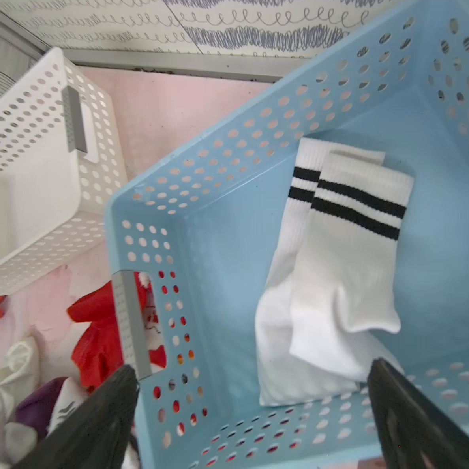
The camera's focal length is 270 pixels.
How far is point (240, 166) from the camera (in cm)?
25.1
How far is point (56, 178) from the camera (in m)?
0.405
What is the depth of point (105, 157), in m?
0.314
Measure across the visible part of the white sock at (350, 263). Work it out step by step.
True size ~ 15.2 cm
Edge pixels: (342, 376), (358, 159)
Size in the image = sqrt((358 - 342)**2 + (376 - 159)**2) = 218 px
